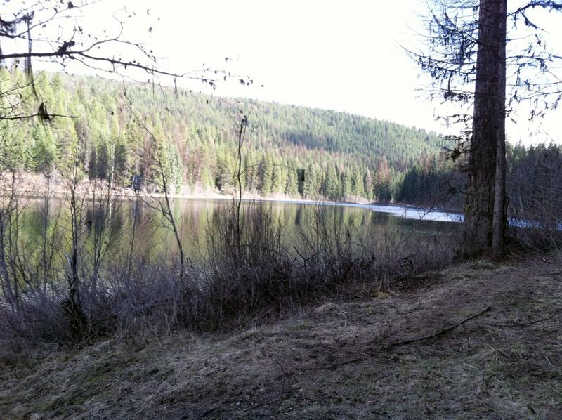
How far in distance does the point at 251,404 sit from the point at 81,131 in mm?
12226

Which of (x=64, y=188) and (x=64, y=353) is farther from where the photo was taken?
(x=64, y=188)

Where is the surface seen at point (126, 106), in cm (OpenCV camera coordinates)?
(-168, -112, 403)

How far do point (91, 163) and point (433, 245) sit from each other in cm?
882

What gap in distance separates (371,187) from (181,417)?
44.9 metres

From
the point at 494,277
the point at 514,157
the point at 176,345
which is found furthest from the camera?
the point at 514,157

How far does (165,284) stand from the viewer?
681 centimetres

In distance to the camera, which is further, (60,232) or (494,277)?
(60,232)

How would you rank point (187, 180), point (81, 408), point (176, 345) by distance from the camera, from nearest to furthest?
1. point (81, 408)
2. point (176, 345)
3. point (187, 180)

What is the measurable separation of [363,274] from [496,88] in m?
4.75

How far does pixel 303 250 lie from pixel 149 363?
3.77 m

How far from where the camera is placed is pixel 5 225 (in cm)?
715

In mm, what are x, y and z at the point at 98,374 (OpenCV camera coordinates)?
(-2184, 1974, 4445)

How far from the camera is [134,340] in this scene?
511 cm

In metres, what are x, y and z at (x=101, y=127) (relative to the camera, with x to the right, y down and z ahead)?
(-6.94, -3.19, 14.35)

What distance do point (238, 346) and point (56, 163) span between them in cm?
581

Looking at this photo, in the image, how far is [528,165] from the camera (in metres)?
9.45

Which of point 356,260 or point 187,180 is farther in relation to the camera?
point 187,180

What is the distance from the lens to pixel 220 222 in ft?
22.6

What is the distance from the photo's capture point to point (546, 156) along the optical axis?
25.4 feet

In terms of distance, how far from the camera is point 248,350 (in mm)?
4273

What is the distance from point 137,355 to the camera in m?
4.68

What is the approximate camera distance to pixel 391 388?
3016 millimetres
